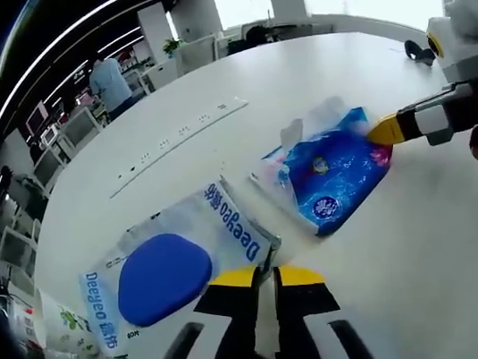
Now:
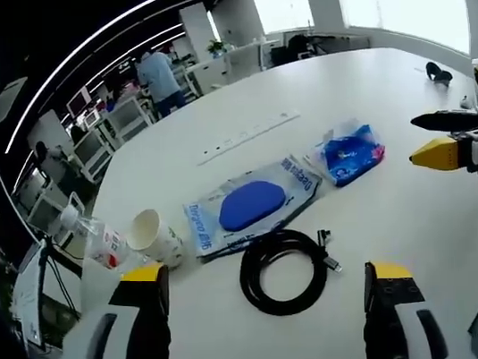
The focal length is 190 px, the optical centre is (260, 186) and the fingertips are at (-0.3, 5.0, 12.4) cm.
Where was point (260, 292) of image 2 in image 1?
out of view
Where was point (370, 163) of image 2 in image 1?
[372, 178]
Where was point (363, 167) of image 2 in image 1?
[362, 189]
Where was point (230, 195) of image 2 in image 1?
[130, 260]
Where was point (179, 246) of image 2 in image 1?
[85, 337]
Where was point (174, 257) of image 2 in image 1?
[85, 349]
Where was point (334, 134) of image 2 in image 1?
[304, 130]
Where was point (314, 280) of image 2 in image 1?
out of view
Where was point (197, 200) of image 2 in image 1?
[96, 265]
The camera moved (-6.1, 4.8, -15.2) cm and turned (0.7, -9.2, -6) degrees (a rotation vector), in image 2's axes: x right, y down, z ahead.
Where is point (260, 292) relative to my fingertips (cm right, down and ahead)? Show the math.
Match in image 1: out of view, so can't triangulate
Estimated depth ≈ 20.1 cm
Right of the camera ≈ 0.0 cm
Down from the camera ≈ 12.5 cm
Offset = (right, down, depth) - fingertips = (0.0, 12.5, 20.1) - (-0.3, 5.0, 12.4) = (0.3, 7.5, 7.7) cm
Would the fingertips close on that exact spot? no
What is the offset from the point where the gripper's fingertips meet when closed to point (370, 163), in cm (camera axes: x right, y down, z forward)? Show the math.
Match in image 1: (372, 178)
Lens distortion: too large to triangulate
Estimated depth ≈ 28.7 cm
Right of the camera ≈ 19.0 cm
Down from the camera ≈ -4.0 cm
Offset = (right, down, depth) - fingertips = (19.0, -4.0, 28.7) - (-0.3, 5.0, 12.4) = (19.3, -9.0, 16.3) cm
Would the fingertips close on that exact spot? no
